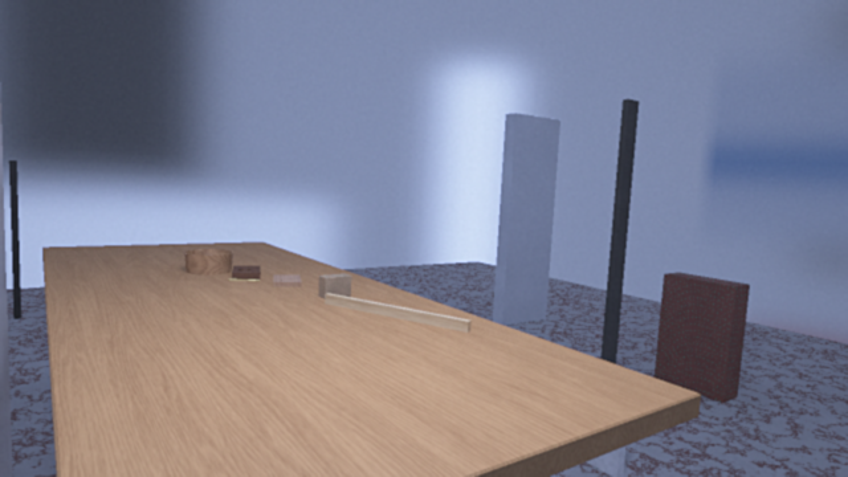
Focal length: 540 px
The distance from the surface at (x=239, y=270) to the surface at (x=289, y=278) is 12.5 cm.
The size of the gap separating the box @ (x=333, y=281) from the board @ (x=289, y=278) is 10.3 cm.
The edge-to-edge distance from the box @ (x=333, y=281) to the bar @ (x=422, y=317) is 2.9 cm.
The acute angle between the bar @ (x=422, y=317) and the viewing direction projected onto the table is 59°.
